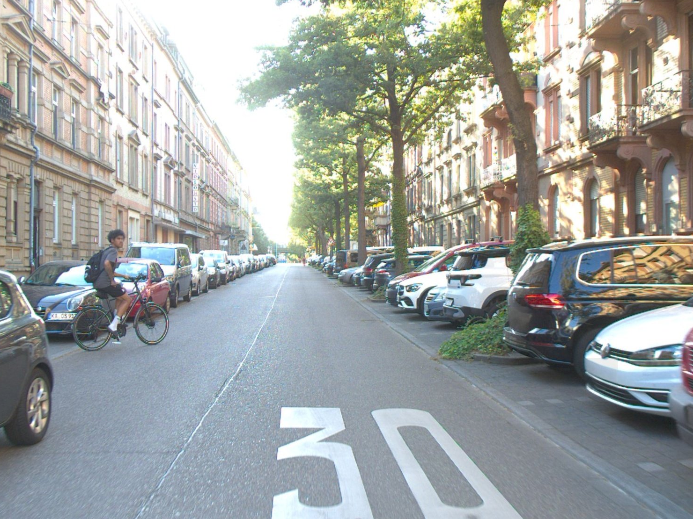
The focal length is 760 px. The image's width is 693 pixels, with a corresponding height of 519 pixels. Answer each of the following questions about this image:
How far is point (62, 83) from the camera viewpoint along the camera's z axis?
2983cm

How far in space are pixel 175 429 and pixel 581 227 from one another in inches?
936

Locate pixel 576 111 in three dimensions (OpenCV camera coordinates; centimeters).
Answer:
(861, -530, 2846)

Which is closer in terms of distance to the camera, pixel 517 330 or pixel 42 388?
pixel 42 388

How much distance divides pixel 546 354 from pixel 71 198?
86.2 feet

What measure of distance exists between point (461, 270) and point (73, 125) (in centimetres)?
2262

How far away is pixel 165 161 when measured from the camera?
52.5m

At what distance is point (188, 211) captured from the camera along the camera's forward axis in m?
65.6

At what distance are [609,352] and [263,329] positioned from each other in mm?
9879

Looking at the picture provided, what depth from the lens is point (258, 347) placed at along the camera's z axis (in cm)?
1276

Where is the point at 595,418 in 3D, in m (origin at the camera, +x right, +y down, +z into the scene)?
(2.31, 1.41, 7.06)

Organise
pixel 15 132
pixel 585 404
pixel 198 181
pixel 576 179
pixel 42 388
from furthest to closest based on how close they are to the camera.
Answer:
pixel 198 181
pixel 576 179
pixel 15 132
pixel 585 404
pixel 42 388

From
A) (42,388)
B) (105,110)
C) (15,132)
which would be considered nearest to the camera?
(42,388)

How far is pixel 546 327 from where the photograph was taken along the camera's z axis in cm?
891

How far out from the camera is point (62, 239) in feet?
98.1

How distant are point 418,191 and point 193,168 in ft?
65.3

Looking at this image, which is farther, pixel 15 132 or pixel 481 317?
pixel 15 132

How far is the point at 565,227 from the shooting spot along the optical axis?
29689 mm

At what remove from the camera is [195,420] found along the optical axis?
23.3ft

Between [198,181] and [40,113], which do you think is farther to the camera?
[198,181]

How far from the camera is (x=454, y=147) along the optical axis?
167ft

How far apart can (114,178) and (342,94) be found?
54.9 feet

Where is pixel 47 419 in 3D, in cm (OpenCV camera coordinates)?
(-253, 129, 635)
